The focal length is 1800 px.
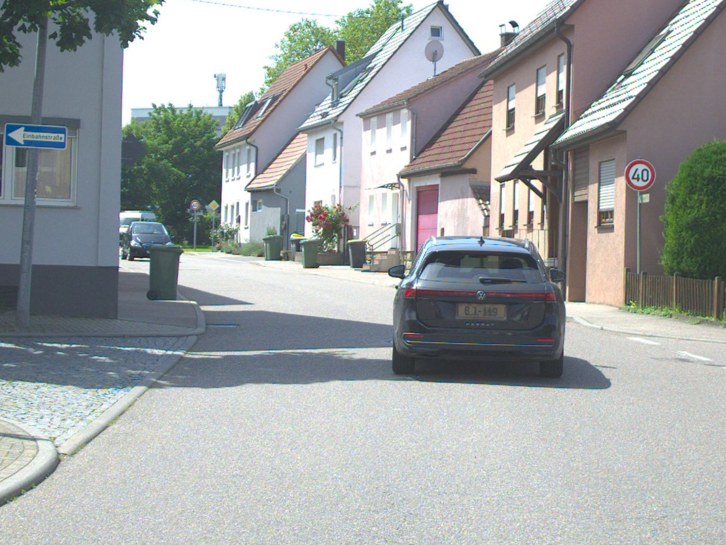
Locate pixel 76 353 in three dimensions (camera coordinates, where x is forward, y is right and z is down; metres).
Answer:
(20.76, -3.31, 0.92)

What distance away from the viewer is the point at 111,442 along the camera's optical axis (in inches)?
529

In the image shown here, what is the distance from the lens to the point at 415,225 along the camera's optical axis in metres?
62.6

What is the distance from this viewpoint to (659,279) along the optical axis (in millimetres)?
33347

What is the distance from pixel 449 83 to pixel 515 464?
171 feet

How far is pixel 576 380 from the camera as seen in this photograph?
60.6ft

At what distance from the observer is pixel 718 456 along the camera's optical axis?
503 inches

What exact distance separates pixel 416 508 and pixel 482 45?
63494mm

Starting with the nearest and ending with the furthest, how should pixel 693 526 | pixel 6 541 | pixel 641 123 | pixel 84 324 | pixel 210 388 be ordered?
1. pixel 6 541
2. pixel 693 526
3. pixel 210 388
4. pixel 84 324
5. pixel 641 123

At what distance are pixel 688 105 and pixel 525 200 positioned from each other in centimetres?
1379

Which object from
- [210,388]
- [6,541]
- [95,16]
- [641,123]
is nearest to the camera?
[6,541]

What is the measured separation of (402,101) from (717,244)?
3519 cm

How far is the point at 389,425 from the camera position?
14532 millimetres

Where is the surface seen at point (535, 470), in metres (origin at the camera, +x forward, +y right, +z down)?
(11.74, 1.13, 1.28)

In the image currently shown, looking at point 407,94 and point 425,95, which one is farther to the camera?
point 407,94

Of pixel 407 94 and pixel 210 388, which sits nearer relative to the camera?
pixel 210 388

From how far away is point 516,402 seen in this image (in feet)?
53.2

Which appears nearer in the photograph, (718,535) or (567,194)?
(718,535)

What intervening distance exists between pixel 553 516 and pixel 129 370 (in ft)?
32.0

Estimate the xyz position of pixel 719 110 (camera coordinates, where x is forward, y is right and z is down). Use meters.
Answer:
(34.56, 6.88, -3.09)

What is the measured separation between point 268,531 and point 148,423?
17.7 ft

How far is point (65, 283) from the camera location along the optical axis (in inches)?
1004

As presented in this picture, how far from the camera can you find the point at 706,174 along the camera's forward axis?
107 feet
